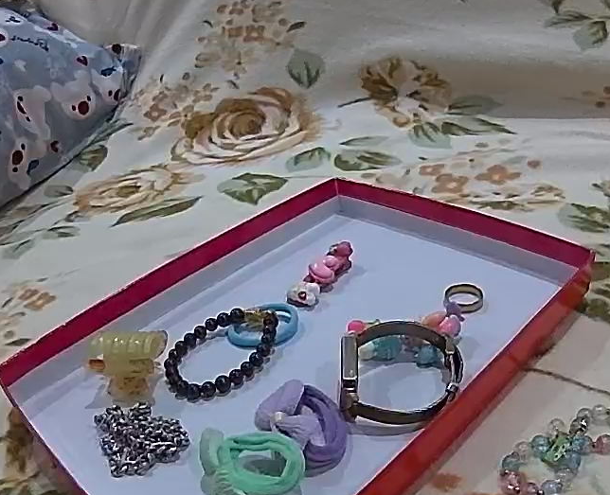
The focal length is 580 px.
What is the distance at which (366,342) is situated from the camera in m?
0.29

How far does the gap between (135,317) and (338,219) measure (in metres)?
0.18

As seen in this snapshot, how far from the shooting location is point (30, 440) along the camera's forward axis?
0.29 metres

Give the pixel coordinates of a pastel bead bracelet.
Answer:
[565, 452]

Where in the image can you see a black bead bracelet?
(219, 352)

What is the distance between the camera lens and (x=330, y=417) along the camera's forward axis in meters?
0.25

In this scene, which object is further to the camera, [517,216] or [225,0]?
[225,0]

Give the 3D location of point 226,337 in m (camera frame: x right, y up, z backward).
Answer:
(-0.045, -0.052, -0.335)

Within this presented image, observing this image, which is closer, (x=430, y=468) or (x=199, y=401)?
(x=430, y=468)

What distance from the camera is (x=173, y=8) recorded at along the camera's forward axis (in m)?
0.76

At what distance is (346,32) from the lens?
64.4 cm

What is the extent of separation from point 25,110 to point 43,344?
497 mm

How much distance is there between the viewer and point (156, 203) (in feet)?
2.00

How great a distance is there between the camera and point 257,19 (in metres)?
0.69

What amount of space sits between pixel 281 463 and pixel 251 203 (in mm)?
341

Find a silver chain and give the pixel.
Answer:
(138, 437)

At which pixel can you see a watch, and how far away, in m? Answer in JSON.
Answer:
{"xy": [400, 387], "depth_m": 0.276}

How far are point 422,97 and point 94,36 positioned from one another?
530mm

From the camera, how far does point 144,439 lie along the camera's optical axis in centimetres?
26.0

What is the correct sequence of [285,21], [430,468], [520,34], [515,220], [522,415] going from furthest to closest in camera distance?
1. [285,21]
2. [520,34]
3. [515,220]
4. [522,415]
5. [430,468]

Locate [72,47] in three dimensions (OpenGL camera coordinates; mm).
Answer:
(-339, 306, -783)
